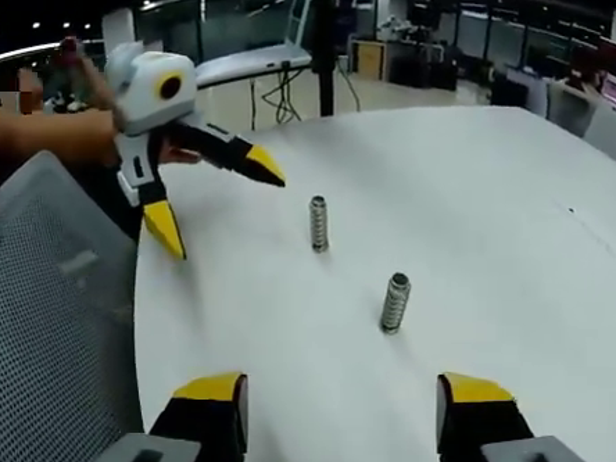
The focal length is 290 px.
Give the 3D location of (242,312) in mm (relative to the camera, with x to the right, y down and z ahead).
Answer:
(-57, 69, 240)

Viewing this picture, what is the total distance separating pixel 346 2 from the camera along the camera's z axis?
419.8cm

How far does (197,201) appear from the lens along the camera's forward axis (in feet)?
1.282

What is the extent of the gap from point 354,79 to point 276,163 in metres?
5.017

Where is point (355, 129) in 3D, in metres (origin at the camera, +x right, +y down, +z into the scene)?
(0.094, -0.206, 0.566)

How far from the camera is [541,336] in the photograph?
0.605 feet

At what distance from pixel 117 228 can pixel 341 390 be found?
31.0 cm

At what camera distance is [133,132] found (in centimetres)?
22.8

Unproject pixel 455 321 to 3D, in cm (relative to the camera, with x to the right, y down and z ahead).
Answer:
(12.1, 7.4, 21.3)

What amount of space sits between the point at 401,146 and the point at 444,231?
24.2 cm

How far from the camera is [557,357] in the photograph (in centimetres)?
16.5

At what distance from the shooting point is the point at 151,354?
0.210 meters

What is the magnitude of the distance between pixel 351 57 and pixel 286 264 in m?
5.502

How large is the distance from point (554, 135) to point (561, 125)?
87.3 centimetres

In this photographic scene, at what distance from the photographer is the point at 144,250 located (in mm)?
319

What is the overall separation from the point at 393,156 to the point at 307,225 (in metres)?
0.226

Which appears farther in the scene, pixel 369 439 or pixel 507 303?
pixel 507 303

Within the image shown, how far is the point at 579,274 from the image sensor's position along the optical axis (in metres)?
0.230

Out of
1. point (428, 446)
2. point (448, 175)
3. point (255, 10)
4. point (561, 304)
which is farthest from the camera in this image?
point (255, 10)

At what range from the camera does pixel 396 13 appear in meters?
4.135

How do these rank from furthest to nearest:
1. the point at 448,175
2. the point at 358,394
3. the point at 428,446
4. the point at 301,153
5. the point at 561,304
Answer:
the point at 301,153, the point at 448,175, the point at 561,304, the point at 358,394, the point at 428,446

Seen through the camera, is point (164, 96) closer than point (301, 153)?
Yes

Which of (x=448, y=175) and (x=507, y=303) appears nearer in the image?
(x=507, y=303)
